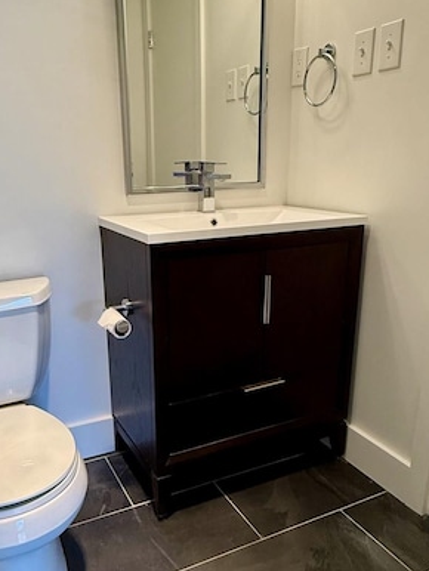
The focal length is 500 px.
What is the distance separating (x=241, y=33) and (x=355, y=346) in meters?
1.17

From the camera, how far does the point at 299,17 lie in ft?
6.11

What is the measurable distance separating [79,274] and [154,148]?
0.50 metres

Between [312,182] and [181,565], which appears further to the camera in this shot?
[312,182]

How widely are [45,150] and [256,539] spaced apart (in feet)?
4.45

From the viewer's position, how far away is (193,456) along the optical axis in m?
1.53

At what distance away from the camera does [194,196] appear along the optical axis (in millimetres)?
1858

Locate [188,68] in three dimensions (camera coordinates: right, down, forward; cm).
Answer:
(-10, -74, 177)

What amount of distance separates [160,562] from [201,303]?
29.2 inches

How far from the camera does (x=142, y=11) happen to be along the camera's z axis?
1.64 m

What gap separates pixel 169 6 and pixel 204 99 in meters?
0.31

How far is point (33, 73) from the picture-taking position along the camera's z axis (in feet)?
4.98

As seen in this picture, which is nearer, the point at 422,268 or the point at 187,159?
the point at 422,268

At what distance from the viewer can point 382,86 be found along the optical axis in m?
1.56

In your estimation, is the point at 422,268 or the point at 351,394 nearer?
the point at 422,268

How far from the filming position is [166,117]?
5.73 feet

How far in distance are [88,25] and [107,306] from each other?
89cm

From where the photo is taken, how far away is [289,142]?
1.98m

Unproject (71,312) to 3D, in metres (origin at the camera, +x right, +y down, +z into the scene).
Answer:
(-0.50, 0.10, 1.72)

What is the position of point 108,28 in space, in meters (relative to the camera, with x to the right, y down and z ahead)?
(-0.34, -0.79, 1.60)

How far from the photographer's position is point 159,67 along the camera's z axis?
1.70 metres
